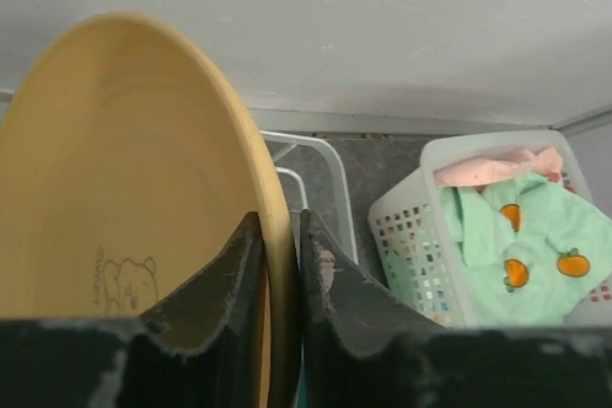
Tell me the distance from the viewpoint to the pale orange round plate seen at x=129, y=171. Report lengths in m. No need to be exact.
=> 0.19
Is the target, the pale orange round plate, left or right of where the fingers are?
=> left
